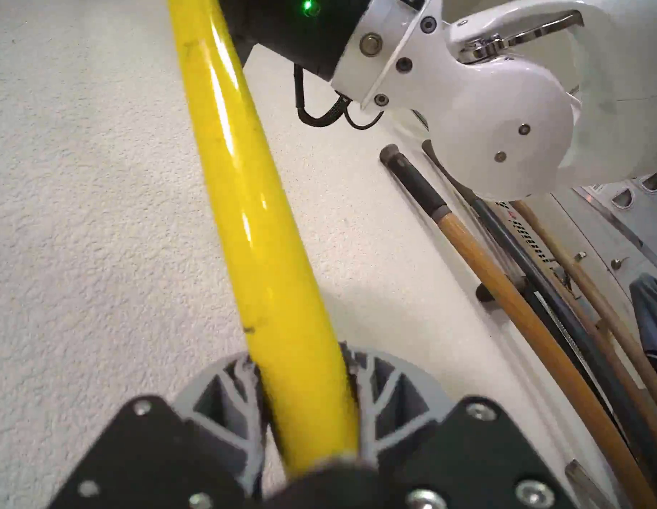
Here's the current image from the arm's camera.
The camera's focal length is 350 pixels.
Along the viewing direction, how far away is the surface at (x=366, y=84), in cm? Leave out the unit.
18.4

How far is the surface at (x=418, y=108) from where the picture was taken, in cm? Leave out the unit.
18.1

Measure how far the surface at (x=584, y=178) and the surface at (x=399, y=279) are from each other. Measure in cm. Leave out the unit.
27.1

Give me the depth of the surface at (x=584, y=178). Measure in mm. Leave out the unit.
183

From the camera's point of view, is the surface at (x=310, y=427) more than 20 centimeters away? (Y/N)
N

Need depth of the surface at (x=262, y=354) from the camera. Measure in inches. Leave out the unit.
4.1

